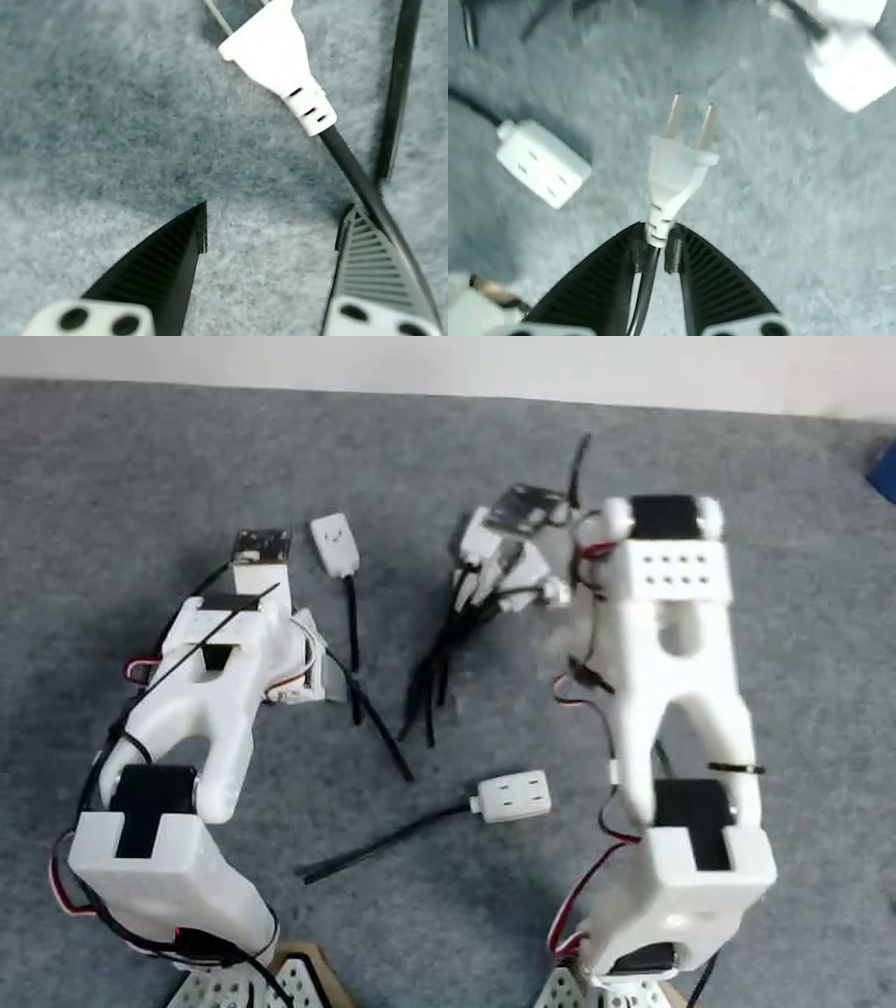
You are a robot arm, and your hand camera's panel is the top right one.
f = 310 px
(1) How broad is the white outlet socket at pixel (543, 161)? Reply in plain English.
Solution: I'd put it at 3.8 cm.
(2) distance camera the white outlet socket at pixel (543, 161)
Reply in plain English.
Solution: Roughly 19.9 cm from the viewpoint.
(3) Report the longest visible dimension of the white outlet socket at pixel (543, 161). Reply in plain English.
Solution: Probably 6.1 cm.
